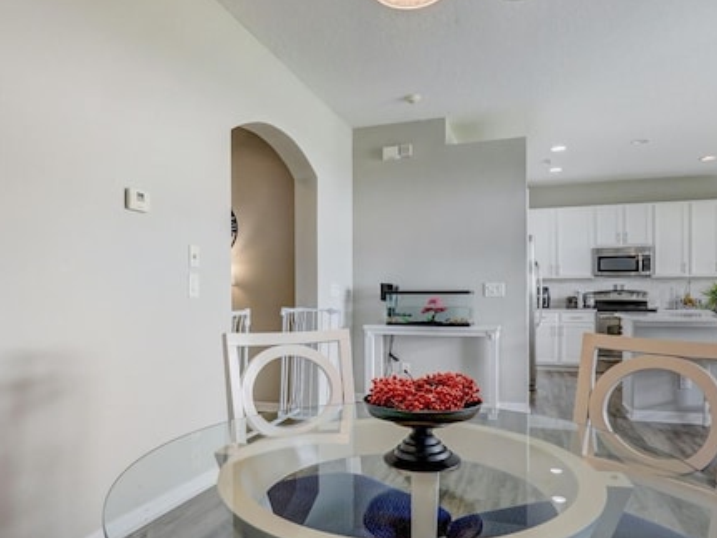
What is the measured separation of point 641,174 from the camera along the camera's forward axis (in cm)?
661

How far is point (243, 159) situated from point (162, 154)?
2176 millimetres

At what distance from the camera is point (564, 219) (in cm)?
701

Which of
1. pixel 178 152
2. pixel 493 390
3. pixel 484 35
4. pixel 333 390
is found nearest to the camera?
pixel 333 390

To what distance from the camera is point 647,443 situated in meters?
3.29

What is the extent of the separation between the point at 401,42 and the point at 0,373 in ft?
9.17

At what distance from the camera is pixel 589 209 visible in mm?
6895

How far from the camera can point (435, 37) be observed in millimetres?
3041

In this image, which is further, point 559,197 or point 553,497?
point 559,197

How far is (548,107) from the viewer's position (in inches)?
165

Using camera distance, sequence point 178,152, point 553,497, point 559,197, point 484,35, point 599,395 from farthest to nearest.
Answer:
point 559,197 → point 484,35 → point 178,152 → point 599,395 → point 553,497

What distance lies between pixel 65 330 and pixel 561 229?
22.1 ft

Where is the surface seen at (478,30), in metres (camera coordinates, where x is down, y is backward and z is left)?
(-1.44, -2.97, -0.73)

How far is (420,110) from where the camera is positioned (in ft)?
14.1

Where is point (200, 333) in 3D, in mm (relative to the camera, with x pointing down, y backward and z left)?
(354, -2518, 854)

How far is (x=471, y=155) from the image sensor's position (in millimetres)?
4450

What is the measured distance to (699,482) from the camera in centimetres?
121

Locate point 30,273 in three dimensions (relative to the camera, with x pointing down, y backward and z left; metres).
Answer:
(0.02, -1.65, 1.16)

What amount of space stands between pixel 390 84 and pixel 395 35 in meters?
0.69

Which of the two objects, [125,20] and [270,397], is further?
[270,397]

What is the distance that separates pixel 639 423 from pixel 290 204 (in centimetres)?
346

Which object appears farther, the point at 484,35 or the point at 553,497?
the point at 484,35

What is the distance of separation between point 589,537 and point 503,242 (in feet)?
12.0
